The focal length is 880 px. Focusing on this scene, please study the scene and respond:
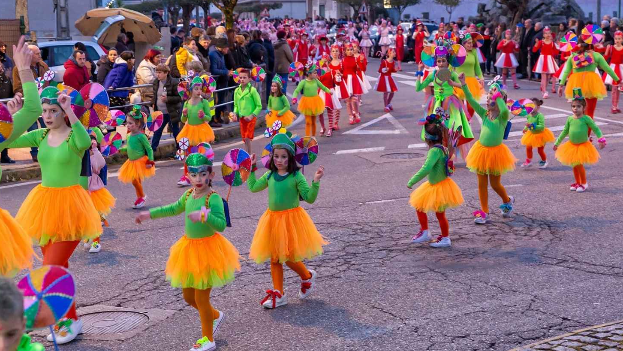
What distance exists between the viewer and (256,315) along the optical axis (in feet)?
23.3

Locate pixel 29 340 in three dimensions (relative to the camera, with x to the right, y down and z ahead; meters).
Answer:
(-1.15, 0.67, 3.56)

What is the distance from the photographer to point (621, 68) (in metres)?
20.7

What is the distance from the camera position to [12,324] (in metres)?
3.37

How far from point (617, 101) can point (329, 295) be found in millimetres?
14060

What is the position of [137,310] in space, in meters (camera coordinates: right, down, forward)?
(-1.42, 1.10, 7.17)

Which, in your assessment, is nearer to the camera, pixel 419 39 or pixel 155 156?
pixel 155 156

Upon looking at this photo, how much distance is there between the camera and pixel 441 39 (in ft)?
45.2

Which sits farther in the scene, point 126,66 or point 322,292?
point 126,66

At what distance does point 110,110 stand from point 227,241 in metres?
8.57

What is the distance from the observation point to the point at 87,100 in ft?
22.7

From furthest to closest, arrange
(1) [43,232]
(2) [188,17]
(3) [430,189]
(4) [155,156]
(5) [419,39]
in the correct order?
(2) [188,17], (5) [419,39], (4) [155,156], (3) [430,189], (1) [43,232]

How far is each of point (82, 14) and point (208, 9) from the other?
623 centimetres

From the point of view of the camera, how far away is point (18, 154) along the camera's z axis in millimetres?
14983

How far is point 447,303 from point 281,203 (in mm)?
1597

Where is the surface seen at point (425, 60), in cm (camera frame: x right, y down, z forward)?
(176, -177, 1358)

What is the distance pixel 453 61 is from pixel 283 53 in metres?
8.65

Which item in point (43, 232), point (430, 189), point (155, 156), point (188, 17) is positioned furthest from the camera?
point (188, 17)

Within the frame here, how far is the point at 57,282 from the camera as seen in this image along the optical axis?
144 inches

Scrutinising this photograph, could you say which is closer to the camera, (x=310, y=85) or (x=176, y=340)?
(x=176, y=340)

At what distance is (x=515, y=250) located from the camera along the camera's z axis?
8.89 m

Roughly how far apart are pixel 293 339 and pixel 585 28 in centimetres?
1168

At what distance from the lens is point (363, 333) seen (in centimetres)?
662
